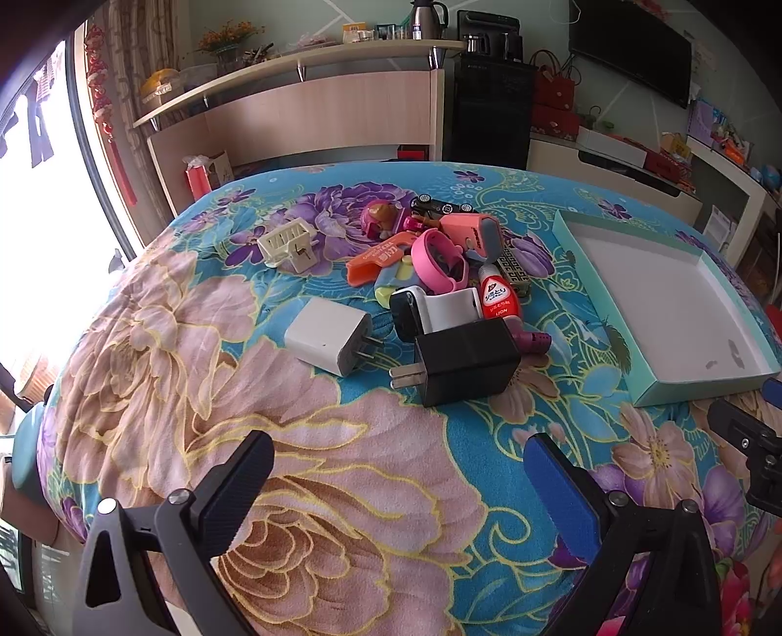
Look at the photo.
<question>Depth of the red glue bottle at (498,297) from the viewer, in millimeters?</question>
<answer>202mm.</answer>
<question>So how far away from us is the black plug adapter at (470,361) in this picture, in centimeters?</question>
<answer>14.4cm.</answer>
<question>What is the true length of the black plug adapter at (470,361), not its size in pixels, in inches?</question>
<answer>2.7in.</answer>
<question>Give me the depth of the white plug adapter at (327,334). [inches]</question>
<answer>6.9in.</answer>
